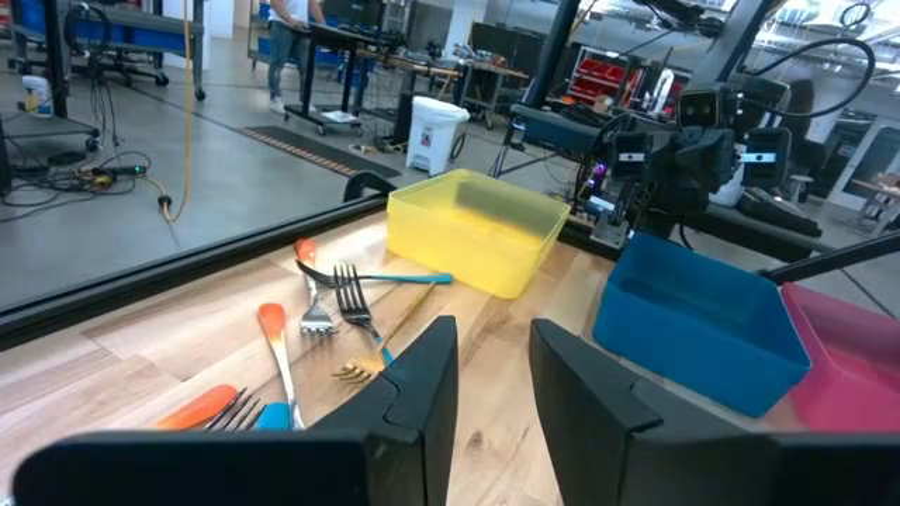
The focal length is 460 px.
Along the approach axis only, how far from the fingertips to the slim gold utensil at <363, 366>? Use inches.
7.9 in from the fingertips.

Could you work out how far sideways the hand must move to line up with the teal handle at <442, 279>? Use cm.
About 2.4 cm left, I think.

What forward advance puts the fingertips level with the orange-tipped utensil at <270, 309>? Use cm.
That'd be 24.4 cm.

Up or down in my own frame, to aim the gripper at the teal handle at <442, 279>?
Go down.

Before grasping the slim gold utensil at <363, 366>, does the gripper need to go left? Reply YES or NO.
YES

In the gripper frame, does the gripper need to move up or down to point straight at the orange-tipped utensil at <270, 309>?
Go down.

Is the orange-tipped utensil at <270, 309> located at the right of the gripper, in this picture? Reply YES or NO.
NO

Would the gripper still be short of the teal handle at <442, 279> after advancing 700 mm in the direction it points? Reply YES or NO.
NO

